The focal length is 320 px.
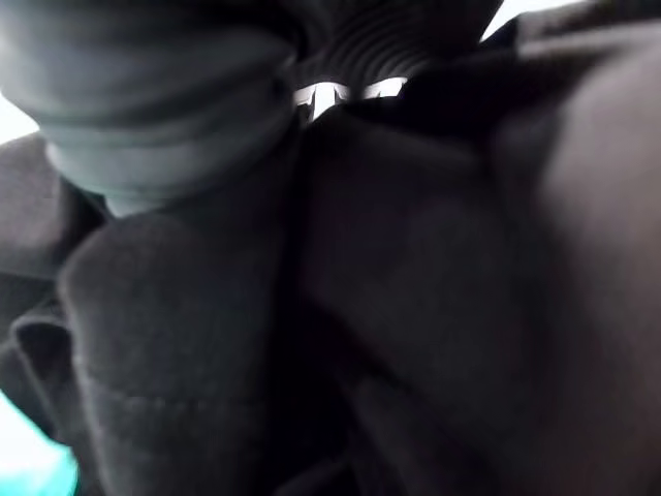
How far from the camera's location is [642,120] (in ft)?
0.26

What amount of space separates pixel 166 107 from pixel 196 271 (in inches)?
1.34

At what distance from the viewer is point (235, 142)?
7.8 cm

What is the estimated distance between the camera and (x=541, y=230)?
7.0cm

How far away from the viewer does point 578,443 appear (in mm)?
63

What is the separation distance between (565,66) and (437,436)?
83 mm

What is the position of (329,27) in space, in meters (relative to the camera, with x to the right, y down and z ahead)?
(0.003, -0.051, 0.070)

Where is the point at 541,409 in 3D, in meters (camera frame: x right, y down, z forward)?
(0.045, 0.029, 0.065)

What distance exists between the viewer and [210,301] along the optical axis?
0.07 metres

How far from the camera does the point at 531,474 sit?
65 millimetres

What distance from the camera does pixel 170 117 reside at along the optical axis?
2.72 inches

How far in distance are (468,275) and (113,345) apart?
0.08m

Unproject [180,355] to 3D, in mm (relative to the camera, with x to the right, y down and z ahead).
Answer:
(-30, 21, 74)

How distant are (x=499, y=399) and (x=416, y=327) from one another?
21 mm

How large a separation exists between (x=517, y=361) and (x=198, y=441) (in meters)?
0.07

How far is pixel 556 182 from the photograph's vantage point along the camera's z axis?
0.07m

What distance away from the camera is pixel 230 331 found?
0.229ft
